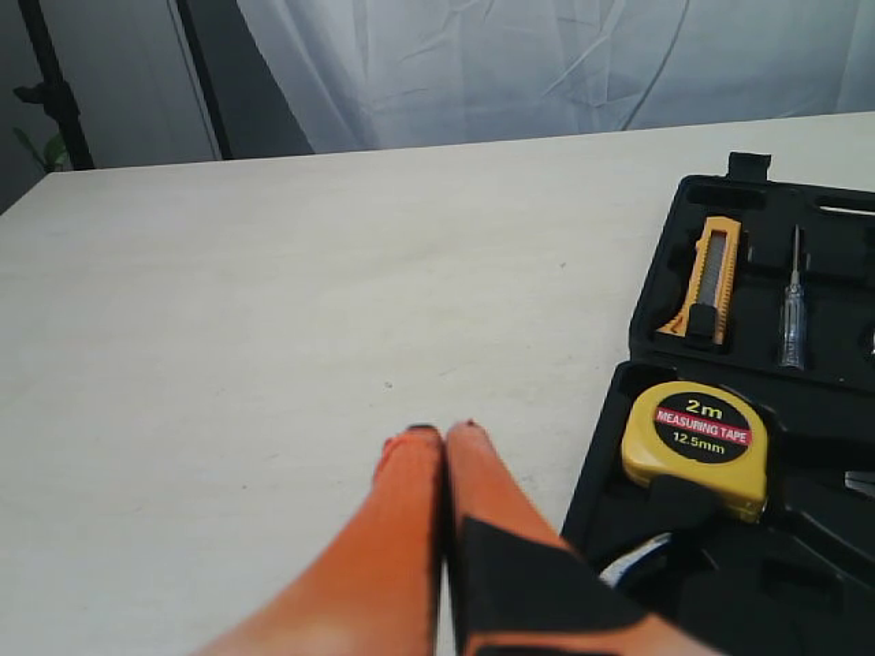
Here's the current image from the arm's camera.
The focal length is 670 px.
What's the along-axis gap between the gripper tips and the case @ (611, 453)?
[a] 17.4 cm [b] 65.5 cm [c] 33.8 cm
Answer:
[a]
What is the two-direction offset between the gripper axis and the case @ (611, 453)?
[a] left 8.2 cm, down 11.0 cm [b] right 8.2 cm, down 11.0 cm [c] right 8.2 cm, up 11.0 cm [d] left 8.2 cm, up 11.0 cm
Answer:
[b]
